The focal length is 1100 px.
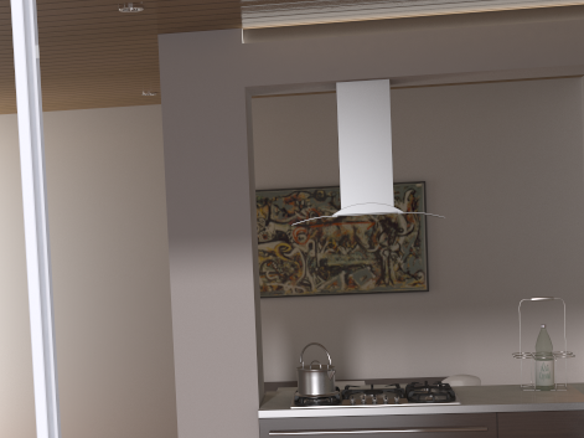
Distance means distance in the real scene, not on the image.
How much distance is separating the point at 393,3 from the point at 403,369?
3.87 metres

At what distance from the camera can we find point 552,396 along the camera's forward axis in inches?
208

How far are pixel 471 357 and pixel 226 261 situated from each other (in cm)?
340

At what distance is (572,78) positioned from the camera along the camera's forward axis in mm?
8091

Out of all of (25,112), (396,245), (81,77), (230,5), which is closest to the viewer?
(25,112)

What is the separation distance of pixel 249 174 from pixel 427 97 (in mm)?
3124

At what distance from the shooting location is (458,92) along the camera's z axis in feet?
26.6

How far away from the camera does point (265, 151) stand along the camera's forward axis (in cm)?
818

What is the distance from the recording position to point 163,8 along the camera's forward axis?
463 centimetres

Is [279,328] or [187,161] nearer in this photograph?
[187,161]

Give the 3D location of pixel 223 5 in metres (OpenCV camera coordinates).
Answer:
(-0.29, -0.89, 4.67)

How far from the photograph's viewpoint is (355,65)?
521 centimetres

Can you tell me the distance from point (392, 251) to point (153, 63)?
269 cm

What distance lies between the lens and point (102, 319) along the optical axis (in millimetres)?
8224

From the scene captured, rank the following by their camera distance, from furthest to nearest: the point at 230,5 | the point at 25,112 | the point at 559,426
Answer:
the point at 559,426
the point at 230,5
the point at 25,112

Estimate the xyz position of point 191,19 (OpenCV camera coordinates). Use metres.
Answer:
(-0.45, -0.88, 4.93)

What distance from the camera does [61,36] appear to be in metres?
5.14

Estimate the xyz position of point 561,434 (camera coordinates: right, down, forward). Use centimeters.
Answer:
(123, 99, 510)

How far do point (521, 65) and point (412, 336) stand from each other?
3338 millimetres

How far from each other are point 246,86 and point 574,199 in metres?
3.64

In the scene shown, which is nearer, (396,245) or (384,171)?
(384,171)

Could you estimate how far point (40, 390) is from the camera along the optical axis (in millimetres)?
1820
